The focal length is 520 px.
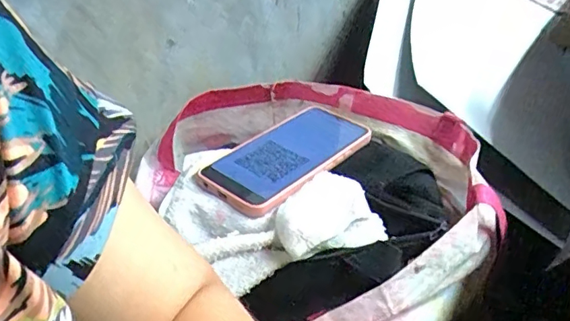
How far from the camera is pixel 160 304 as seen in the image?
0.867 feet

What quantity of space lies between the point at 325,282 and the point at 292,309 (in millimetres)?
30

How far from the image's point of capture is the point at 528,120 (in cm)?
97.1

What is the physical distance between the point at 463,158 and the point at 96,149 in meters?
0.361

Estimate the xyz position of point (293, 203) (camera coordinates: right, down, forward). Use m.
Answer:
(0.007, 0.035, 0.415)

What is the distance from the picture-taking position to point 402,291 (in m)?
0.369

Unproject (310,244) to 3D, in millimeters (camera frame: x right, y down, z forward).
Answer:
(19, 61, 371)

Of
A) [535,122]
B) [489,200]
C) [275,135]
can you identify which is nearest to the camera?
[489,200]

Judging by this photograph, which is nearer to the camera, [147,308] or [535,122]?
[147,308]

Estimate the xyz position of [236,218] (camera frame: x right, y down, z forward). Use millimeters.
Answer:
(-39, 47, 417)

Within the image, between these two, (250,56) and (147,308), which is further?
(250,56)

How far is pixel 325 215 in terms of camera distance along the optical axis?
39.7 centimetres

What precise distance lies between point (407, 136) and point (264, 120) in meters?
0.169

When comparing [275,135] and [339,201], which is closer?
[339,201]

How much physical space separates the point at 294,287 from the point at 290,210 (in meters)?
0.060

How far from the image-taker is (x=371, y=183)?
0.436 metres

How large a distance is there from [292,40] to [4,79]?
747 millimetres

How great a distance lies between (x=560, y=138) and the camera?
967 millimetres

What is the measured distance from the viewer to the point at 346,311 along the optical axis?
14.09 inches

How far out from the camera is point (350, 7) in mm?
1123

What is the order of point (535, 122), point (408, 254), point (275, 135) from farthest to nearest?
point (535, 122) > point (275, 135) > point (408, 254)

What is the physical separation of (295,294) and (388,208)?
0.339ft

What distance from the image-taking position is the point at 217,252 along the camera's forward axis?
0.386 metres
